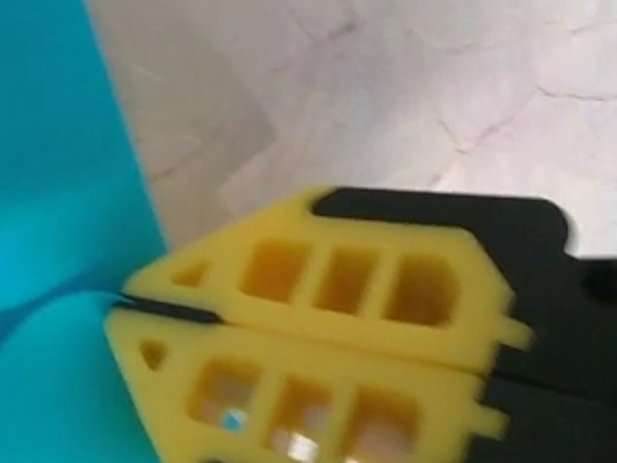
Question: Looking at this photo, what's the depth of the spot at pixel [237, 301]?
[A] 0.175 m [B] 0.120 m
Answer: [B] 0.120 m

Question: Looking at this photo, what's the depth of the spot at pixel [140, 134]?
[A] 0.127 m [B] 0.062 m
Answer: [A] 0.127 m

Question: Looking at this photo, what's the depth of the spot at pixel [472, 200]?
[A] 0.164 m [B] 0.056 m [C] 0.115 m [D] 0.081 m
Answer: [C] 0.115 m

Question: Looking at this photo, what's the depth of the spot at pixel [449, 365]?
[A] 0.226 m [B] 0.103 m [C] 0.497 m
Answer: [B] 0.103 m

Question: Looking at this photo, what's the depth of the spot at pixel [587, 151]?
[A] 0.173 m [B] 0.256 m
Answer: [B] 0.256 m

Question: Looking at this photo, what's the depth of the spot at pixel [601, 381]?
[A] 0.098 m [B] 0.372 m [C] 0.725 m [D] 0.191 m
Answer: [A] 0.098 m

